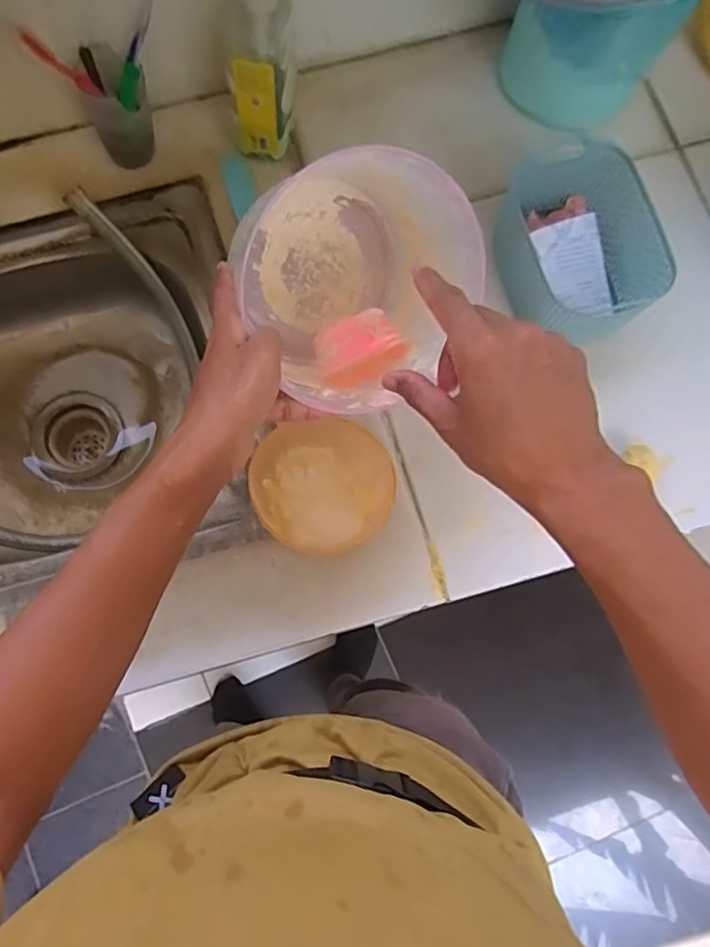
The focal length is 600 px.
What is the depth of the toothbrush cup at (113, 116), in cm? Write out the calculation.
Opposite edges: (103, 43), (129, 169)
Real size ≈ 13.2 cm
Apparent size = √((129 − 103)² + (169 − 43)²) = 129 px
Depth = focal length × real size / apparent size = 600 × 13.2 / 129 = 61.4 cm
